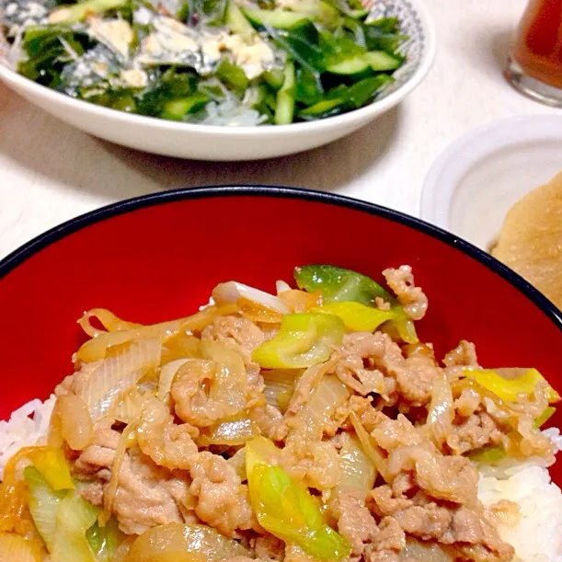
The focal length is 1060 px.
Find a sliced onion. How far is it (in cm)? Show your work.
Location: (135, 330)
Endpoints: (78, 350), (235, 308)
Size in the image = sqrt((235 - 78)^2 + (350 - 308)^2) = 163 px
Actual size ≈ 4.2 cm
Distance from the camera = focal length * actual size / size in the image = 1060 * 4.2 / 163 = 27.3 cm
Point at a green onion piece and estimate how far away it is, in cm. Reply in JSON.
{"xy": [64, 532], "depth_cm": 23.8}
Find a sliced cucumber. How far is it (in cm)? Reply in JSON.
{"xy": [92, 6], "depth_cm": 39.2}
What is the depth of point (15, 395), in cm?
26.6
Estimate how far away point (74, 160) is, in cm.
36.1
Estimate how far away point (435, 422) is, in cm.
25.8
